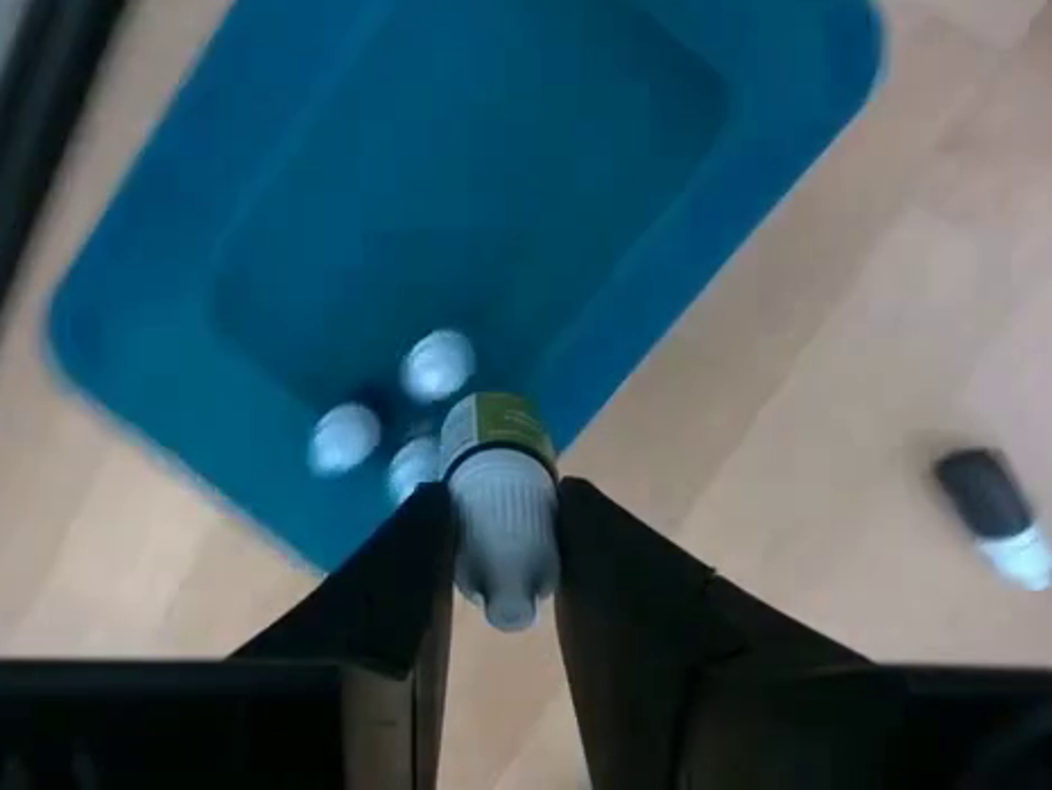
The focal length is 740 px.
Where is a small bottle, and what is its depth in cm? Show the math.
Location: (971, 474)
Endpoints: (959, 452), (1043, 589)
Apparent span = √((1043 - 959)² + (589 - 452)²) = 161 px
Actual span ≈ 5.3 cm
Distance = focal length × actual span / apparent span = 740 × 5.3 / 161 = 24.4 cm
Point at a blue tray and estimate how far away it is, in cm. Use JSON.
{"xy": [485, 155], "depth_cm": 23.2}
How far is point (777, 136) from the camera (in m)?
0.211
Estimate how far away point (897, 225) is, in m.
0.225
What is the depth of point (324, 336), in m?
0.251
